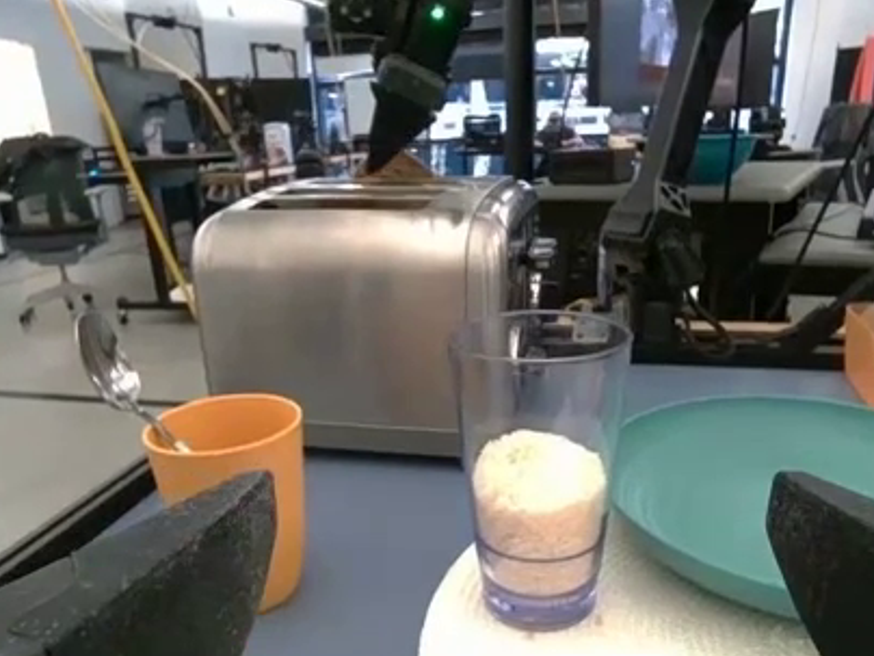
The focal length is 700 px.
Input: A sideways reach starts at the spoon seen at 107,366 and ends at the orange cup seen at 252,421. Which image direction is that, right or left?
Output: Right.
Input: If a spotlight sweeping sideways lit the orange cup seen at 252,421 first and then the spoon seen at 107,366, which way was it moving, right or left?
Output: Left.
